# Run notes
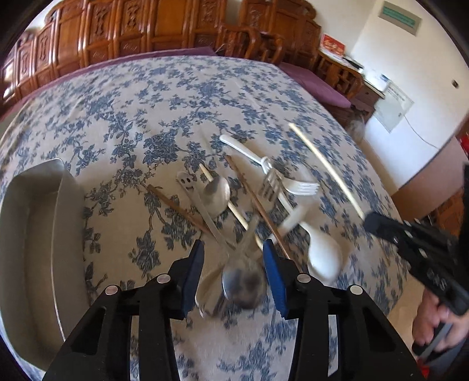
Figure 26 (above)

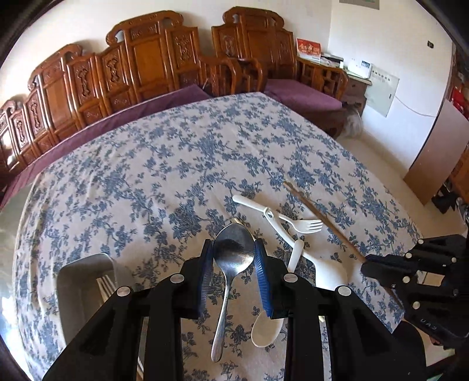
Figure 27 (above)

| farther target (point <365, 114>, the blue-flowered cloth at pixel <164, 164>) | point <365, 114> |
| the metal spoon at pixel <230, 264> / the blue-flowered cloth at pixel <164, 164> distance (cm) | 30.2 |
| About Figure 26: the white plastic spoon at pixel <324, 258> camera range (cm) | 16.4 |
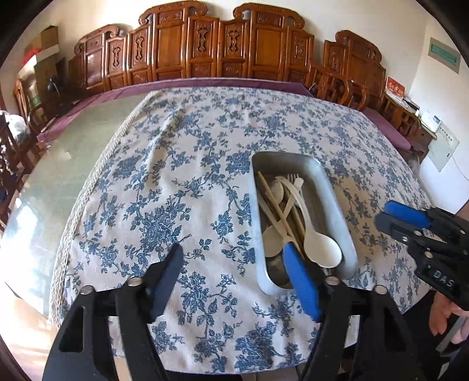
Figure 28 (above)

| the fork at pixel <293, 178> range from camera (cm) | 30.1 |
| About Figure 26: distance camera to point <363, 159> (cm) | 33.2 |
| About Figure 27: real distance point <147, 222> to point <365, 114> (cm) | 192.1 |
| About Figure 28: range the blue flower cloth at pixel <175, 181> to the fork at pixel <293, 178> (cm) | 20.5 |
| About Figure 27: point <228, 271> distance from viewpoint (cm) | 12.2 |
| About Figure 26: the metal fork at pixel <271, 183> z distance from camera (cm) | 22.1 |
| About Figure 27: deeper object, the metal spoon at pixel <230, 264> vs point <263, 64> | point <263, 64> |
